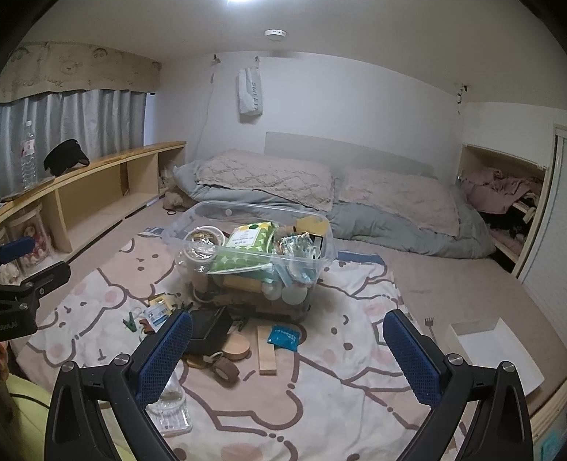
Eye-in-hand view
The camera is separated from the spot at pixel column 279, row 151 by 53.9 inches.
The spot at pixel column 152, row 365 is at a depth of 2.5 inches.
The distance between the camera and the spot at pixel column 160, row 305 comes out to 18.2 inches.
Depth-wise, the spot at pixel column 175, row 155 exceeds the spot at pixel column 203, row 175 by 14.1 inches.
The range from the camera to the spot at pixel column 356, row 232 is 38.5 inches.
